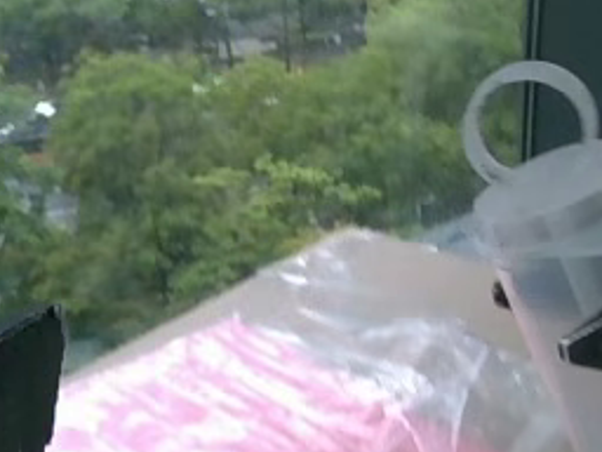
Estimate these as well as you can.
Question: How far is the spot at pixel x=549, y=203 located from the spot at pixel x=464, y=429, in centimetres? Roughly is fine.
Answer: about 36 cm

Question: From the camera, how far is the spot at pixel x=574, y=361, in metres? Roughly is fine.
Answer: about 0.19 m

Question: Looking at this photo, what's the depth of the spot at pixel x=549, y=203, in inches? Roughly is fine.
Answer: about 8 in

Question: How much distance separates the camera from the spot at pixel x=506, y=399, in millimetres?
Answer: about 552 mm

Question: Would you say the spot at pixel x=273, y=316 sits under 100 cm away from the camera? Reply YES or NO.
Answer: YES

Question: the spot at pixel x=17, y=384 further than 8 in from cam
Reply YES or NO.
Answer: NO

